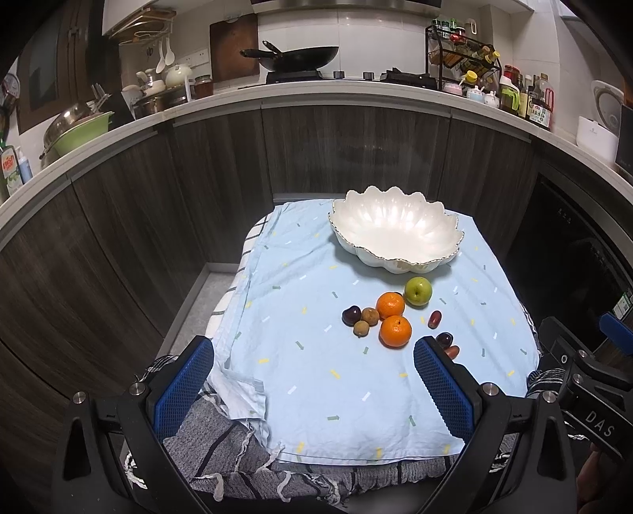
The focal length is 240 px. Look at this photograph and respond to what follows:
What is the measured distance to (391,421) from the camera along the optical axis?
248mm

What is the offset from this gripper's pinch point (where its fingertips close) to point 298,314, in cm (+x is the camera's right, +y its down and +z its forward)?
(-2.4, 3.8, 25.1)

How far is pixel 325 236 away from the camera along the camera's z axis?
537 mm

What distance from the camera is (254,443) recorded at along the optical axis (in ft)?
0.663

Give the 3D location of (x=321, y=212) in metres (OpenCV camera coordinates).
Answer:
(0.020, -0.144, 0.614)

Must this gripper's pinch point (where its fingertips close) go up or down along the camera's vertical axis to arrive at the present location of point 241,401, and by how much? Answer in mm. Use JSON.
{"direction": "down", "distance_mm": 112}

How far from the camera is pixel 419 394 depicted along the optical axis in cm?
26.9

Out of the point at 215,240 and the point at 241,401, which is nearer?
the point at 241,401

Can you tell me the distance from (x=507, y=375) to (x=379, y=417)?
0.725ft

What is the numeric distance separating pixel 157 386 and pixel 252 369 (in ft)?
0.866

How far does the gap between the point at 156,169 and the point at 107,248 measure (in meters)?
0.343

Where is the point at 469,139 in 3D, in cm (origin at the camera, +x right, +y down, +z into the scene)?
(50.6, -42.1, 58.7)

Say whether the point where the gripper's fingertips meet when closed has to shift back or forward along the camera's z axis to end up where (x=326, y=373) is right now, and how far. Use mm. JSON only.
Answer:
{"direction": "forward", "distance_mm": 175}

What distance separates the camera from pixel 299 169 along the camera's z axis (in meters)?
0.758

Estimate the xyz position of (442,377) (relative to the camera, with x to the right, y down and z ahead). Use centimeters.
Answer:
(4.8, 4.1, 7.6)

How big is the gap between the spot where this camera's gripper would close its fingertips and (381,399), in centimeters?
21.1

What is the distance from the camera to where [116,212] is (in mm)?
524

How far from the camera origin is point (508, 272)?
0.807 metres

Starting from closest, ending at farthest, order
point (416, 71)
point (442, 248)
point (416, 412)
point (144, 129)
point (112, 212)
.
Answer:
1. point (416, 412)
2. point (442, 248)
3. point (112, 212)
4. point (144, 129)
5. point (416, 71)

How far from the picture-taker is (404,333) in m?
0.316

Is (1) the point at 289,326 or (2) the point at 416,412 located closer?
(2) the point at 416,412

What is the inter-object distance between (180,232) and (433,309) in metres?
0.927

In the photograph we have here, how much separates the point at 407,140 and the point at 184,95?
108.5cm

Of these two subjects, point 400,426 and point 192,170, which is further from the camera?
point 192,170

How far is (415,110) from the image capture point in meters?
0.570

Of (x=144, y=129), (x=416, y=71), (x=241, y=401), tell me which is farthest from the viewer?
(x=416, y=71)

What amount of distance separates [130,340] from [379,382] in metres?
0.750
